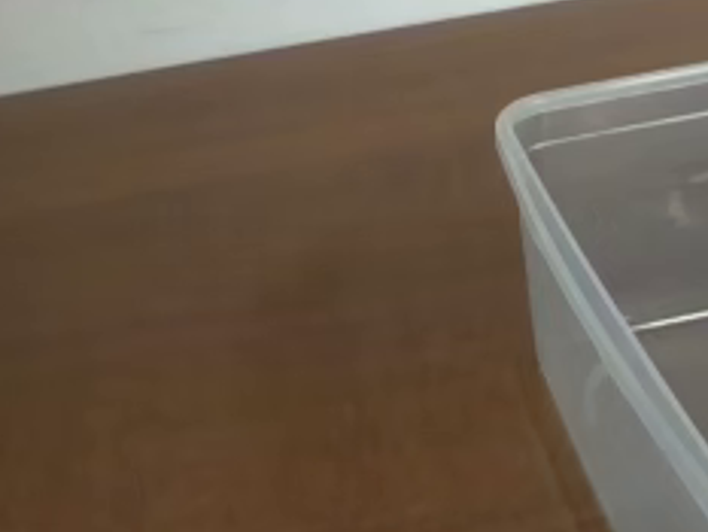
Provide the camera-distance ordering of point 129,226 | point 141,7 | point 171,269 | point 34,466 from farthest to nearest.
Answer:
1. point 141,7
2. point 129,226
3. point 171,269
4. point 34,466

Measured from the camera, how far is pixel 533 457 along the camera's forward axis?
12.82 inches

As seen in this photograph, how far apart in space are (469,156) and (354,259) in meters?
0.10

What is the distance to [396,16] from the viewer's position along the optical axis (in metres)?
0.62

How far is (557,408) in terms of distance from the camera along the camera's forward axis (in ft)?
1.12

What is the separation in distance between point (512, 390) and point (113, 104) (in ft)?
1.10

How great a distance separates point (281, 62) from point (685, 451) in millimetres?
458

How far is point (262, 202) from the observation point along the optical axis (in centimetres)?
47.1

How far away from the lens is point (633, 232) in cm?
33.8

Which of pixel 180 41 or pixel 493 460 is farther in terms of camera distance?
pixel 180 41

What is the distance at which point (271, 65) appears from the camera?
600 millimetres

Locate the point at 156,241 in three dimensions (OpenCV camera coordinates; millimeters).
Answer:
(-92, -12, 455)

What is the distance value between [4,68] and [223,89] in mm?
145

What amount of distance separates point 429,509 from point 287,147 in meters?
0.25

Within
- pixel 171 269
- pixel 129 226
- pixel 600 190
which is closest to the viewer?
pixel 600 190

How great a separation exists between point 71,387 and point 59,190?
0.16 m

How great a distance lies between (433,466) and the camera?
1.073 feet

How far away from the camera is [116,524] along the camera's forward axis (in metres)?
0.32

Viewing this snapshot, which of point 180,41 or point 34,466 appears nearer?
point 34,466

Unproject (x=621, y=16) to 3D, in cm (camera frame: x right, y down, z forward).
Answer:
(16.3, -15.3, 59.6)

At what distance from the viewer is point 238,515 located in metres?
0.32

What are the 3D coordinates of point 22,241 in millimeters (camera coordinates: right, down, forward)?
(-159, -12, 470)

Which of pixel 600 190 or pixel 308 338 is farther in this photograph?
pixel 308 338
